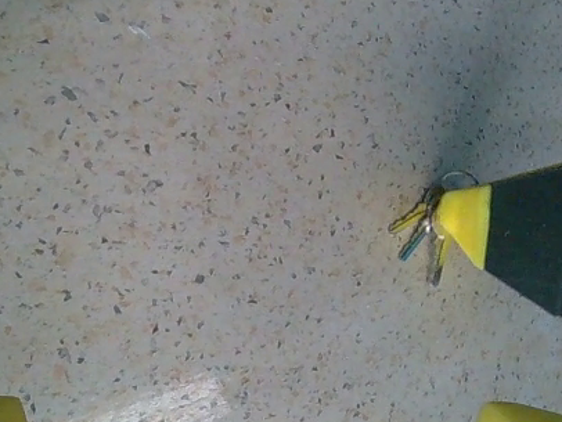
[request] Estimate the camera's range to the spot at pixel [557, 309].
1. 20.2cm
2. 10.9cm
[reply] 1
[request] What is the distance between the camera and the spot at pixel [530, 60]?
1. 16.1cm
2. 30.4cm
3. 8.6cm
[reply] 2
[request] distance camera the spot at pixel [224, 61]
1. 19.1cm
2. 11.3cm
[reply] 1
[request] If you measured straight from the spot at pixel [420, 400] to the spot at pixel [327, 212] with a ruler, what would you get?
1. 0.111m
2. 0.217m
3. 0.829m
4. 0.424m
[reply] 1
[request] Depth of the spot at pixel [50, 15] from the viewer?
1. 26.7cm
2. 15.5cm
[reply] 2
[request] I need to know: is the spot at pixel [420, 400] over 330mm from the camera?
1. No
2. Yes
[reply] 1
